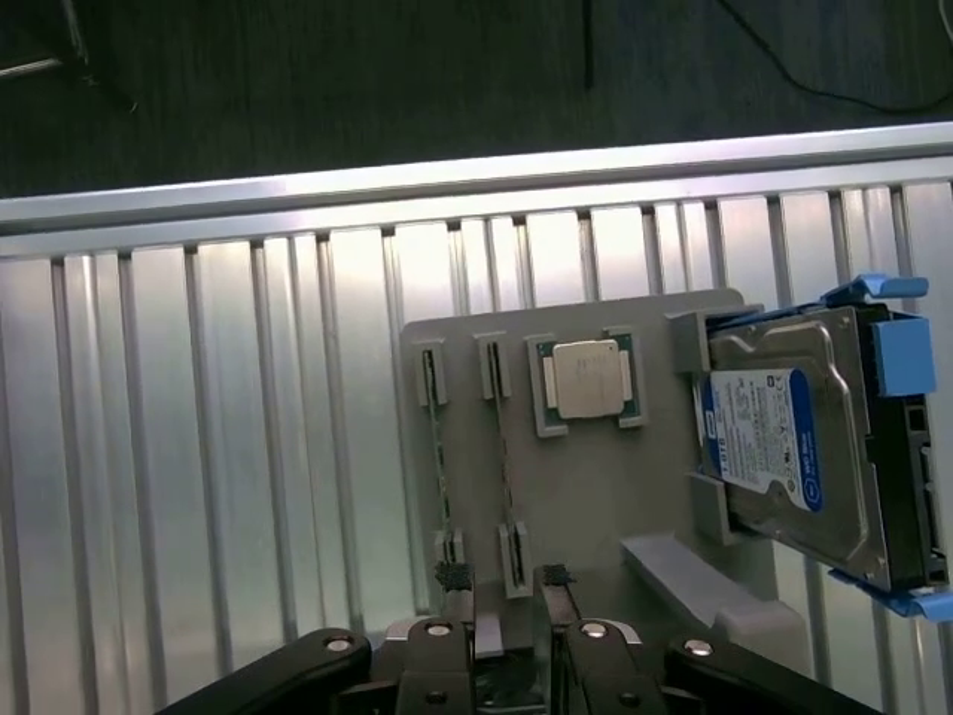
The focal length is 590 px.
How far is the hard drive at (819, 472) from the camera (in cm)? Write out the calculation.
Physical size ≈ 10.1 cm
Edge pixels: (800, 313), (831, 565)
Apparent size = √((831 − 800)² + (565 − 313)²) = 254 px
Distance = focal length × physical size ÷ apparent size = 590 × 10.1 ÷ 254 = 23.5 cm
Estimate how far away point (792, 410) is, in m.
0.244
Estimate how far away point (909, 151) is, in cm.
37.0
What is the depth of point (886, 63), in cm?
127.9
